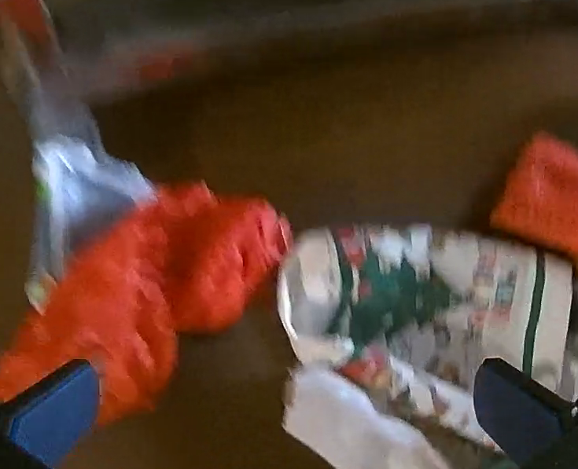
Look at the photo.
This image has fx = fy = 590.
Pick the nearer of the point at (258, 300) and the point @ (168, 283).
It's the point @ (168, 283).
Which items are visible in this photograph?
Crumpled red item, Christmas-print wrapper, white item, shiny translucent item, another red item, gripper tips
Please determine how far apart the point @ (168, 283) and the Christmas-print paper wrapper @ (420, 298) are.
Around 13.8 centimeters.
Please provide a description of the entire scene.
Several crumpled or rolled items lie on a dark brown surface, and the image is somewhat blurred. A bright red crumpled item is on the left beside a shiny, translucent one, while a piece with a Christmas-tree print lies on the right above a plain white item. Another red item is partly visible at the right edge, and dark gripper tips appear in the two lower corners.
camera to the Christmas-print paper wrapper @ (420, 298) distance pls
Around 32.2 centimeters.
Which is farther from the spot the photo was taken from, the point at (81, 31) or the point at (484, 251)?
The point at (484, 251) lies farther out.
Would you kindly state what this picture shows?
The picture shows a gripper's two dark tips over a brown surface scattered with crumpled red, white and festively printed items.
